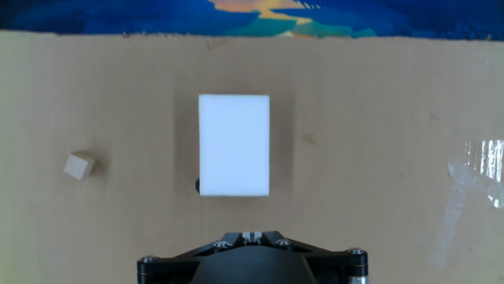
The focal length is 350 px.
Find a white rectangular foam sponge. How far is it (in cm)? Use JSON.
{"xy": [233, 113], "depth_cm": 34.4}
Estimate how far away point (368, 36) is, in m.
0.381
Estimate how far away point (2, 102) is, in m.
0.365
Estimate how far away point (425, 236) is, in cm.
40.1
